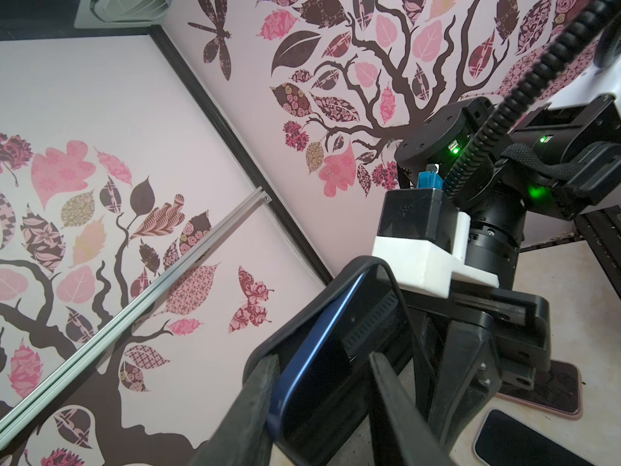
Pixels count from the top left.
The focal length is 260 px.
<question>Estimate the distance from the camera to the surface at 292,360. Give it in mm. Number only.</question>
<answer>90</answer>
<question>So how far away from us is the surface at 75,126 in this picture, in mm? Number only.</question>
<answer>569</answer>
<question>How far back from the lens is the blue-edged phone at 307,363, in mm? Number only.</question>
<answer>87</answer>
<question>Are the camera and the case at 384,278 separated by more than 50 millimeters?</question>
<answer>yes</answer>
